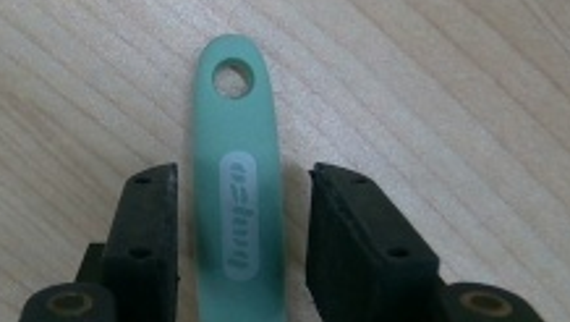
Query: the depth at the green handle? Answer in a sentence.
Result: It's roughly 10.9 cm from the lens.
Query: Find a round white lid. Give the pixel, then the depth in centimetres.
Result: I'd need a view that shows the round white lid, and this one doesn't.
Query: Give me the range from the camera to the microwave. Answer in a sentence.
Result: This image doesn't seem to have a microwave in it.
